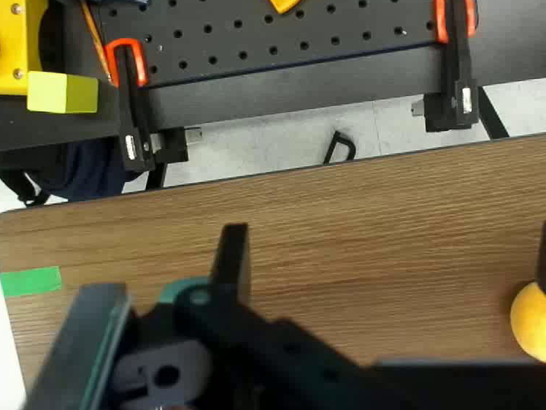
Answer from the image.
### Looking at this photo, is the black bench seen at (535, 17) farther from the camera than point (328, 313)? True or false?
False

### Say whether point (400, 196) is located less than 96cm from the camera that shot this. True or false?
True

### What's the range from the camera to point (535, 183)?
~45.0cm

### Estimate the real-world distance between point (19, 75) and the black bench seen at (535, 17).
~42.5cm

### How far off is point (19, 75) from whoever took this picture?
~44.5cm

